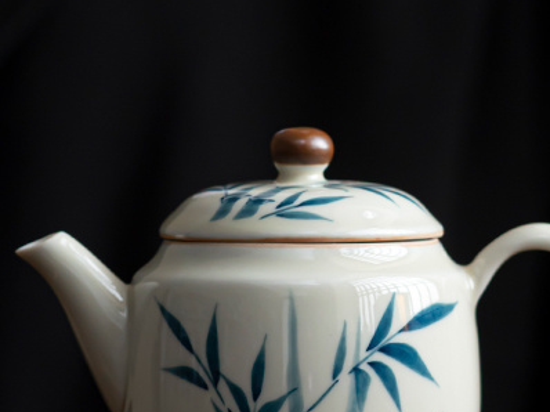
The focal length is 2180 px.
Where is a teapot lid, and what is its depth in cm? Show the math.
Pixel: (300, 203)
Edge pixels: (159, 228), (422, 203)
Size in pixels = √((422 - 159)² + (228 - 203)²) = 264 px
Physical size ≈ 6.1 cm
Depth = focal length · physical size / size in pixels = 2180 · 6.1 / 264 = 50.4 cm
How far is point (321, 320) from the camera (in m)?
0.48
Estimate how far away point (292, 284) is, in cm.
48.5
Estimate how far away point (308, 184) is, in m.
0.51
